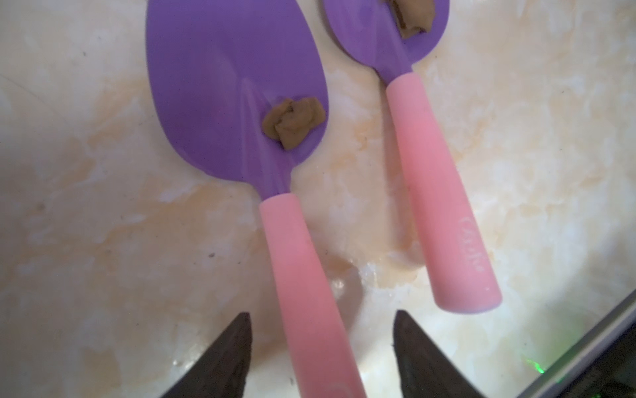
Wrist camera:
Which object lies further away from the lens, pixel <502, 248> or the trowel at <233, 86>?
Pixel <502, 248>
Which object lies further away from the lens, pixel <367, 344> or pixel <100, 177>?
Pixel <367, 344>
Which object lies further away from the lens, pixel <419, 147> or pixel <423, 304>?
Pixel <423, 304>
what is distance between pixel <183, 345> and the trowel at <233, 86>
110 millimetres
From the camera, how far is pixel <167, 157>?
99 millimetres
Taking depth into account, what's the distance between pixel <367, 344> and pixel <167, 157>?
130 millimetres
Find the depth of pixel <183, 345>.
99 millimetres
